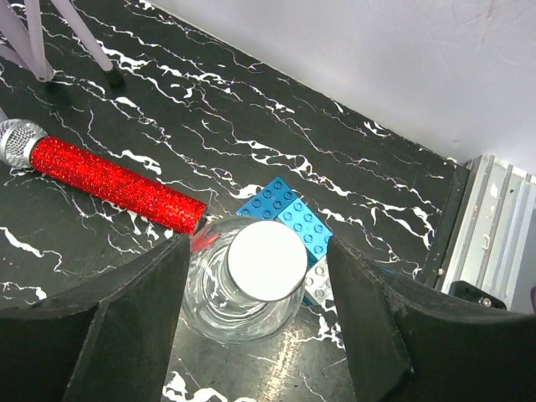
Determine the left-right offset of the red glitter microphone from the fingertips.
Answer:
left: 9.3 inches
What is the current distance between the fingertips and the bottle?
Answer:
approximately 1.1 inches
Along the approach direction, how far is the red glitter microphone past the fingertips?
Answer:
approximately 6.7 inches
